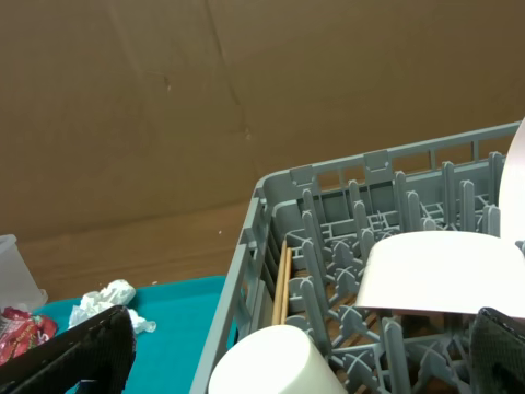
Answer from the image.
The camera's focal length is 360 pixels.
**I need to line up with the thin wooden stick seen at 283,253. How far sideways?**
About 22mm to the left.

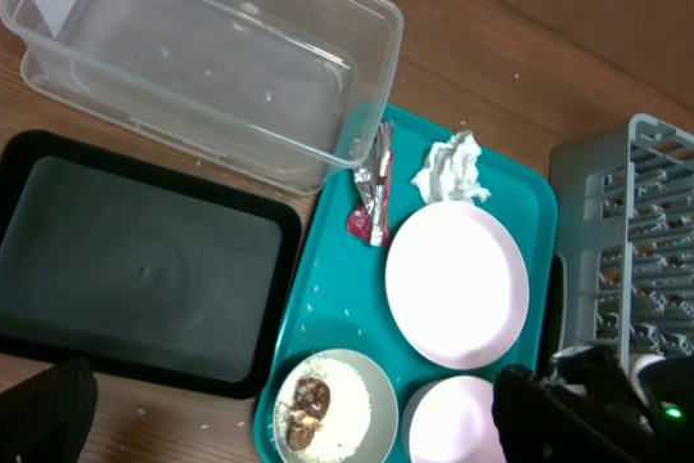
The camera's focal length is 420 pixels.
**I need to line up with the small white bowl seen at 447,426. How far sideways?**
About 163mm to the right.

